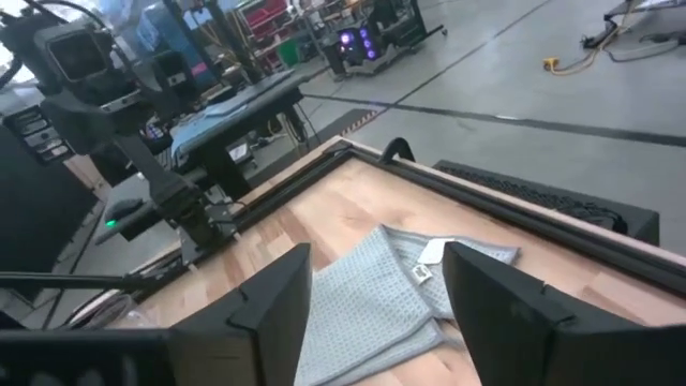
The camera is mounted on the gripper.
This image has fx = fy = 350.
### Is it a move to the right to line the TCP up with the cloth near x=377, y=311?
Yes.

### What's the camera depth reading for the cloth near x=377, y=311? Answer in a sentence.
The cloth near x=377, y=311 sits about 0.406 m away.

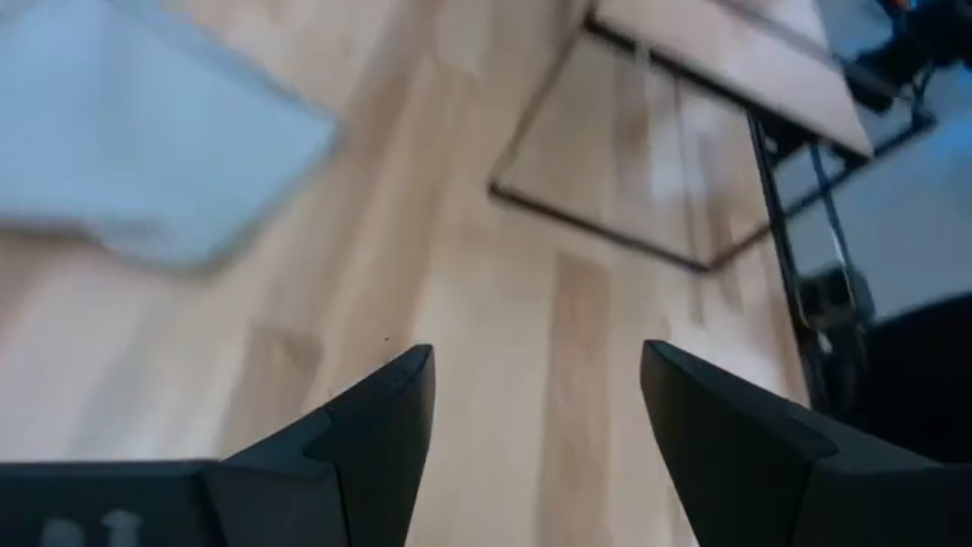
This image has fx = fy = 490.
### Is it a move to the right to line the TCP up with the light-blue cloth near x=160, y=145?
No.

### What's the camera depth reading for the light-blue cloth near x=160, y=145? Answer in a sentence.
The light-blue cloth near x=160, y=145 sits about 0.274 m away.

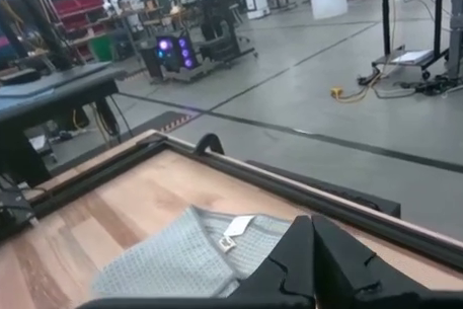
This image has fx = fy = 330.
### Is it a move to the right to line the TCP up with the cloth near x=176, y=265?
No.

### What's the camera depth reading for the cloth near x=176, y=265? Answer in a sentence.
The cloth near x=176, y=265 sits about 0.435 m away.

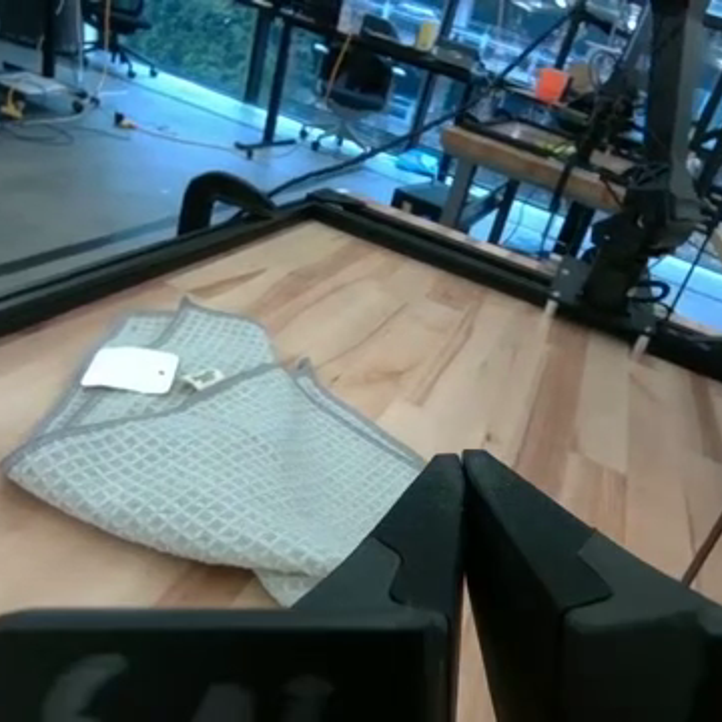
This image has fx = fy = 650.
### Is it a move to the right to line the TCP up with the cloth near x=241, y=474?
No.

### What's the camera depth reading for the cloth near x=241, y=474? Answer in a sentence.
The cloth near x=241, y=474 sits about 0.317 m away.

